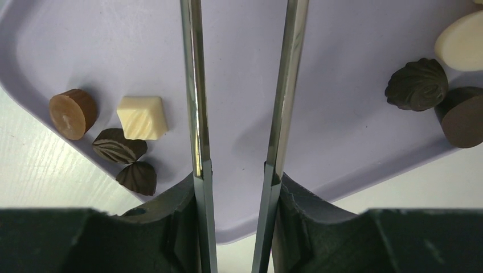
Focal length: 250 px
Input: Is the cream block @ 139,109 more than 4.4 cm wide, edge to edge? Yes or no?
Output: No.
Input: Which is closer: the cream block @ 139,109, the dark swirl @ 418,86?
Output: The dark swirl.
